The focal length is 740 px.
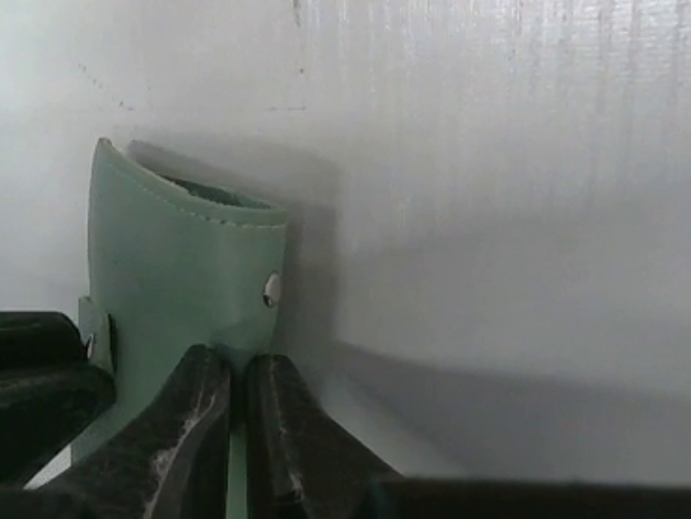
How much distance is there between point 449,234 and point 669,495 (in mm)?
100

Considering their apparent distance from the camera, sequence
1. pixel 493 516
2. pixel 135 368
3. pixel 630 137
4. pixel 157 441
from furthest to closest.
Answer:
pixel 135 368, pixel 630 137, pixel 157 441, pixel 493 516

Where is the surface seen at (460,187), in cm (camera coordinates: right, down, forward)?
(2.0, -1.2, 13.1)

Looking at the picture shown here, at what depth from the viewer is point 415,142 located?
0.440ft

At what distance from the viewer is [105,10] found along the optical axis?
179 millimetres

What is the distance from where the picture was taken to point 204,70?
6.39 inches

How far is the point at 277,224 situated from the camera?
0.470ft

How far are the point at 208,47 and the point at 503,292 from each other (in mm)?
84

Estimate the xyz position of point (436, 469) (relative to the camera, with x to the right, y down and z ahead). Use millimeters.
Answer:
(18, 41, 145)

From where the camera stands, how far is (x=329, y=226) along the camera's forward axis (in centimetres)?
15.0

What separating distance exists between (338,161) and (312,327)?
0.037 meters

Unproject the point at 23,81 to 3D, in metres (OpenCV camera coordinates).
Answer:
(-0.095, -0.053, 0.208)

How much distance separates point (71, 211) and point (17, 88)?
4.3 cm

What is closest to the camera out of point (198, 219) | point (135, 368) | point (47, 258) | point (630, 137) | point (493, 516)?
point (493, 516)

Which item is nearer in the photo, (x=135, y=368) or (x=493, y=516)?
(x=493, y=516)

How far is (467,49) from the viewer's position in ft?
0.410

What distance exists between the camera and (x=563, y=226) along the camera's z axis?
121 millimetres

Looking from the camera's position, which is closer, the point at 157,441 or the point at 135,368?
the point at 157,441

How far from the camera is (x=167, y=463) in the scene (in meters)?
0.082

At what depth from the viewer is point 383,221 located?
0.464 ft

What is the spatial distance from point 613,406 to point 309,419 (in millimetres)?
52

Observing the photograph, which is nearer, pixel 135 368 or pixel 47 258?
pixel 135 368

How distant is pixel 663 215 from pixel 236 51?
0.091m
